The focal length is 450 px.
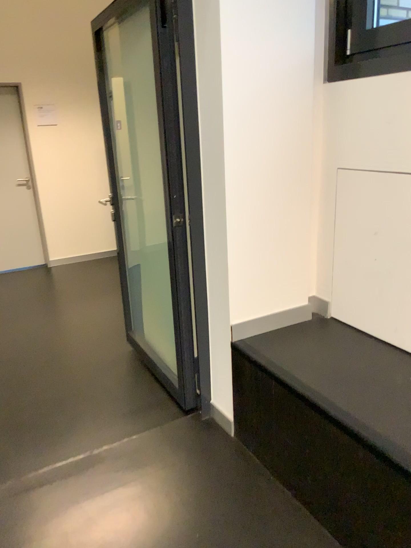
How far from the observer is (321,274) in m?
2.14

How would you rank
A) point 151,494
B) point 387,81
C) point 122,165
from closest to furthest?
point 387,81 < point 151,494 < point 122,165

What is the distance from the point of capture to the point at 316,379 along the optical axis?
5.45 feet

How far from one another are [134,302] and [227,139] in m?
1.59

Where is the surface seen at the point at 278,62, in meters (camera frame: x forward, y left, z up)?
(1.77, -0.29, 0.81)

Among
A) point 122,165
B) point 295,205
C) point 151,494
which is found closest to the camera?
point 151,494

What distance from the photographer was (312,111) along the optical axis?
194 centimetres

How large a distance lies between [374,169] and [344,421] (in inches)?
38.1

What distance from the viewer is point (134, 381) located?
274cm

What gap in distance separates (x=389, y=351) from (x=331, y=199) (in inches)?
27.5

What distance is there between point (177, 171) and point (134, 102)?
711 mm

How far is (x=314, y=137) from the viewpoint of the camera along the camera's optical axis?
1969mm

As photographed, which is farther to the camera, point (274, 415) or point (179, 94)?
point (179, 94)

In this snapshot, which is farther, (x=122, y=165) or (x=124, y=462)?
(x=122, y=165)

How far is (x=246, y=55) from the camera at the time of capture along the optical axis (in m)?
1.69

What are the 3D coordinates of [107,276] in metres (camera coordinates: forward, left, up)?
(4.92, 1.06, -0.09)

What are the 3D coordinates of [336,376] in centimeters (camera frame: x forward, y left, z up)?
(167, -48, -40)

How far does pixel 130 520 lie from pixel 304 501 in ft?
2.13

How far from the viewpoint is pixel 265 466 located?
6.19 feet

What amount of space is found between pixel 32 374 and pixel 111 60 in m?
1.98

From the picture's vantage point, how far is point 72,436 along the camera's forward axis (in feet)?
7.33

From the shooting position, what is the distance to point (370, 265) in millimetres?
1889
